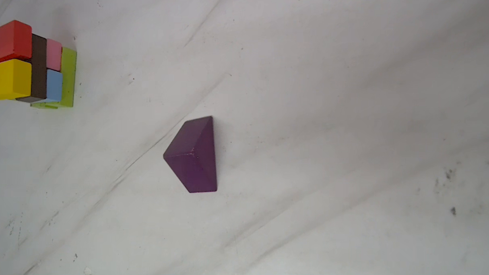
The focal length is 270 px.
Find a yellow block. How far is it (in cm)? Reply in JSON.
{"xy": [7, 81], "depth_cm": 25.7}
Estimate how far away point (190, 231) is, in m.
0.230
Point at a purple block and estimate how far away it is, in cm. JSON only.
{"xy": [189, 155], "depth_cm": 19.6}
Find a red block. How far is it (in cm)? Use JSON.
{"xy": [7, 41], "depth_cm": 25.9}
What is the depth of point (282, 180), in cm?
19.5
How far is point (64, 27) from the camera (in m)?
0.320
